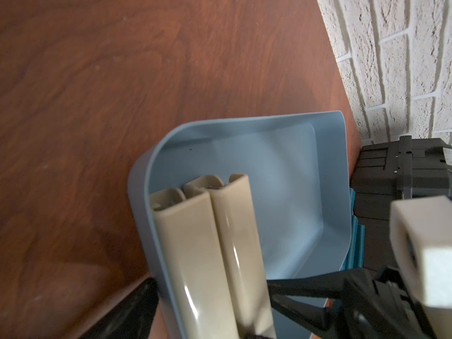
From the hand's current position, the light blue storage box at x=289, y=151 is to the right.
